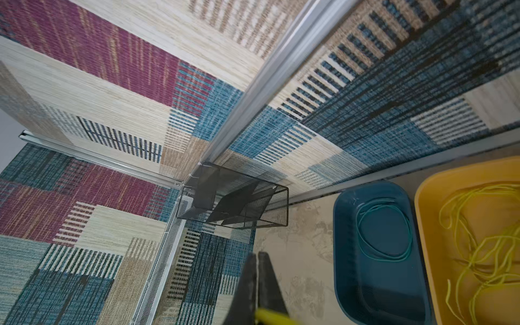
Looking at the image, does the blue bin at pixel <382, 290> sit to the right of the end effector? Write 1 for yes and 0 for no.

1

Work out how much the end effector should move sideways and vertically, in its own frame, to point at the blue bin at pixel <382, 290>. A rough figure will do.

Go 10 inches right and 12 inches down.

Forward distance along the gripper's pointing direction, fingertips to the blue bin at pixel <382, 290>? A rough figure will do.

Estimated 6 inches.

